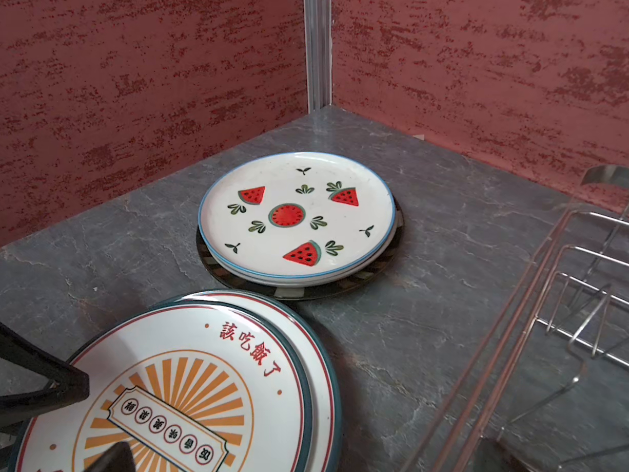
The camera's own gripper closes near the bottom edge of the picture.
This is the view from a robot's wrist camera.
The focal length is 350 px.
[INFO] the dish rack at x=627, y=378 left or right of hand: right
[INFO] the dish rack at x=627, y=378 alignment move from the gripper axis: right by 24.9 cm, down by 9.9 cm
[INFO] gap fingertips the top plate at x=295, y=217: 29.9 cm
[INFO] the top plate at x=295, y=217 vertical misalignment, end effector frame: down by 3.8 cm
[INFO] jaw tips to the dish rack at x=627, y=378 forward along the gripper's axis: 13.1 cm
